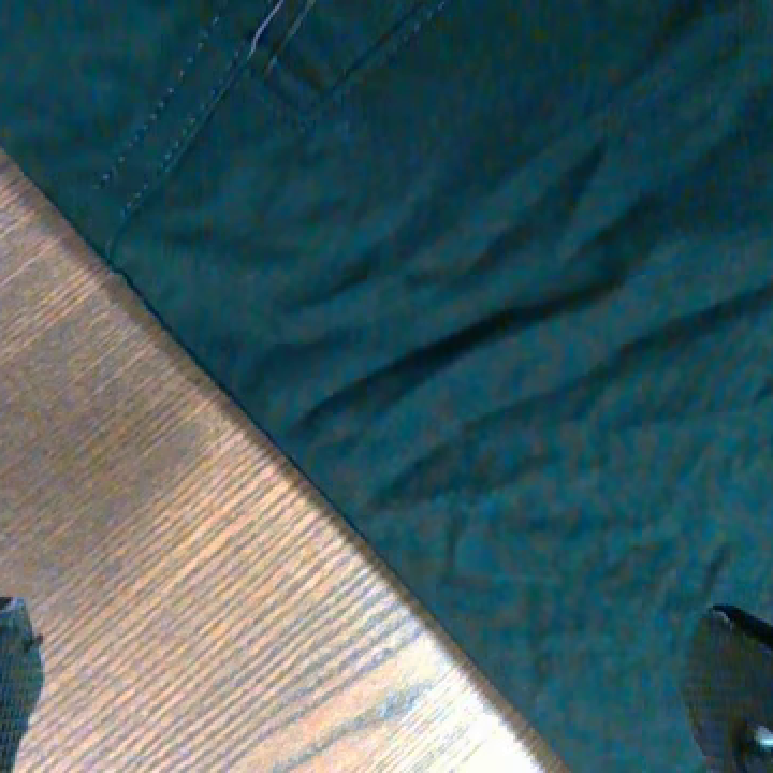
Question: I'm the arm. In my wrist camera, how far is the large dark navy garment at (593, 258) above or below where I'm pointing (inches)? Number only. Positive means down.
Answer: -0.8

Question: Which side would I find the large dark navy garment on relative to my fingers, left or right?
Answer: right

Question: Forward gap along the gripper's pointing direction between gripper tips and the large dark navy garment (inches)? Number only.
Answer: 5.2

